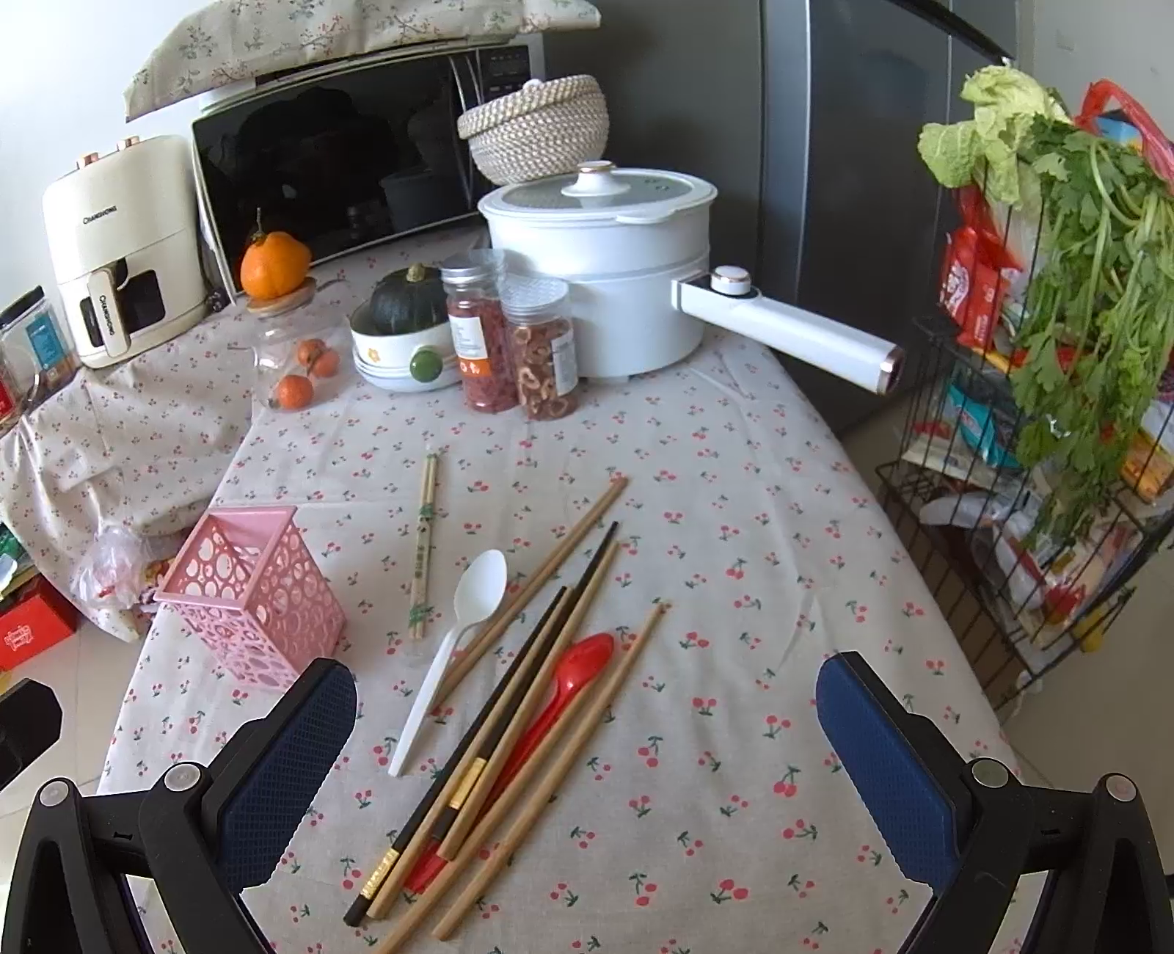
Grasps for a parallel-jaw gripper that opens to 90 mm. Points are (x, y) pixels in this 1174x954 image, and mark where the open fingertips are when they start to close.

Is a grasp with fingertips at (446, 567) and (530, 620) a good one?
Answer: Yes

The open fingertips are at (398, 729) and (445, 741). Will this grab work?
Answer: No

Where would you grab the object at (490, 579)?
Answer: [[432, 645], [477, 655]]

